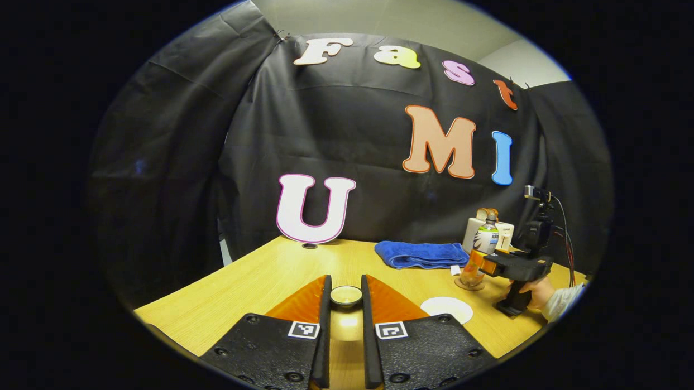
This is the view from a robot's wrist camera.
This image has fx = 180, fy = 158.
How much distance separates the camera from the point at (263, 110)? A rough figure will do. 61 cm
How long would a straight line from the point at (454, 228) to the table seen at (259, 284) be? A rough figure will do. 74 cm
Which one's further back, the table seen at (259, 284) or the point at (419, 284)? The point at (419, 284)
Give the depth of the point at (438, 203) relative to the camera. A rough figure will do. 67 cm
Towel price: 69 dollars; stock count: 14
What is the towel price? 69 dollars
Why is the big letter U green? It's not green; it's white with a purple edge.
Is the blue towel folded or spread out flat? Folded
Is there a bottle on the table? Yes, there is a bottle on the table.
